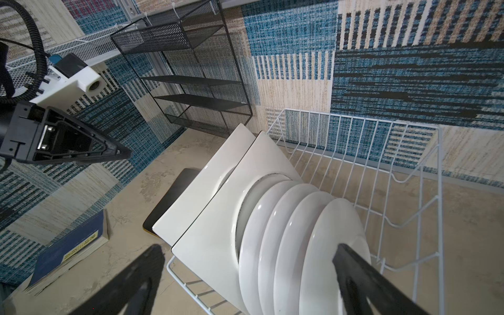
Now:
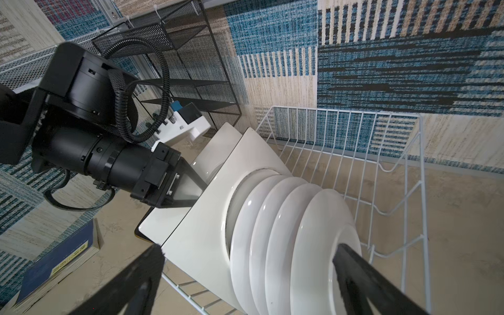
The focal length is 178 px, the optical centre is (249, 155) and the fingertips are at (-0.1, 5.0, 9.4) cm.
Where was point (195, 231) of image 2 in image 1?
[205, 232]
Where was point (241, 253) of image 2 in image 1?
[250, 257]
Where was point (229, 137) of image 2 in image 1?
[242, 139]
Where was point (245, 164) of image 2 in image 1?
[257, 168]
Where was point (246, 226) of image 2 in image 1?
[256, 230]
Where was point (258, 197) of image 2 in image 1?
[269, 203]
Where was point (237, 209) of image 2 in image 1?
[248, 213]
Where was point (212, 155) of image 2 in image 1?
[225, 156]
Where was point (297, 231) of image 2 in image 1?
[308, 240]
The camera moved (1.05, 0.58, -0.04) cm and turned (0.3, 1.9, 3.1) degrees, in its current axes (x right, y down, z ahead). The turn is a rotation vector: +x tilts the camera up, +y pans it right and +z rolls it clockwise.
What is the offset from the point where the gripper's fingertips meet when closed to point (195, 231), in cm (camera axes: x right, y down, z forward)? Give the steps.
Same point in image 1: (205, 232)
Lens distortion: small
Corrected for the turn = (205, 232) rotated by (-0.3, -1.9, -3.1) degrees = (203, 236)
Parallax in x = 203 - 195 = 8 px, too small to triangulate
Estimated depth ≈ 21.4 cm
Right of the camera ≈ -6.5 cm
Down from the camera ≈ 8.5 cm
From the fingertips = (right, down, depth) - fingertips = (-6.5, 8.5, 21.4) - (-0.1, 5.0, 9.4) = (-6.4, 3.5, 12.0) cm
Between the fingers? no
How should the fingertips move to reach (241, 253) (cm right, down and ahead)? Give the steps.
Same point in image 1: (250, 257)
Lens distortion: small
Corrected for the turn = (250, 257) rotated by (-0.3, -1.9, -3.1) degrees = (250, 258)
Parallax in x = 250 - 241 = 9 px, too small to triangulate
Estimated depth ≈ 21.9 cm
Right of the camera ≈ -0.9 cm
Down from the camera ≈ 11.3 cm
From the fingertips = (right, down, depth) - fingertips = (-0.9, 11.3, 21.9) - (-0.1, 5.0, 9.4) = (-0.8, 6.3, 12.5) cm
Between the fingers? no
